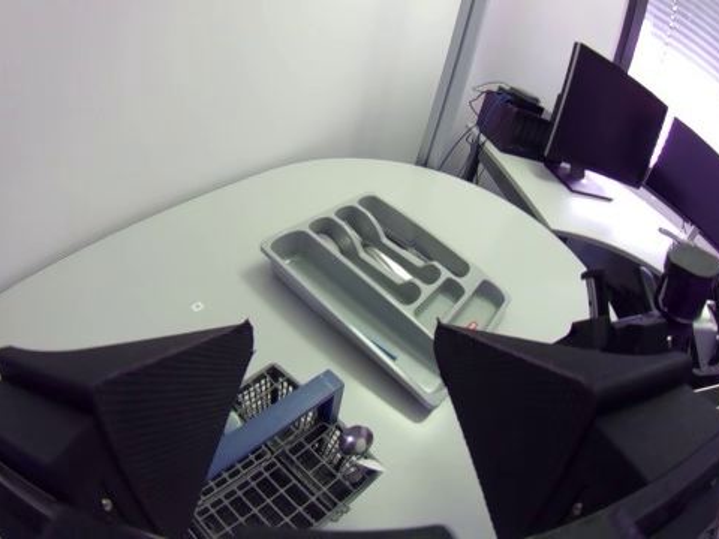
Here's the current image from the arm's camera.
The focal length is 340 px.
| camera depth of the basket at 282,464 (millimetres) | 247 |
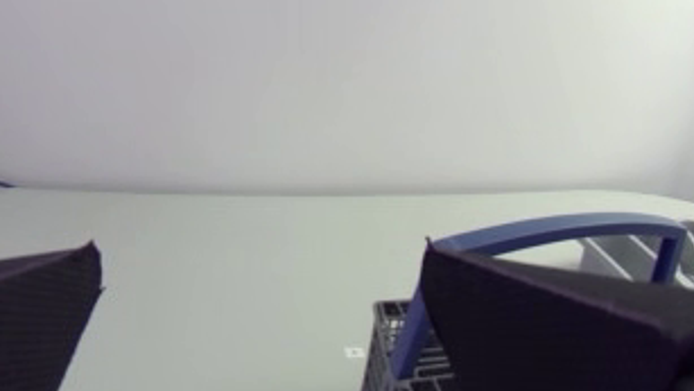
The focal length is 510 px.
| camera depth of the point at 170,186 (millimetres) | 779 |
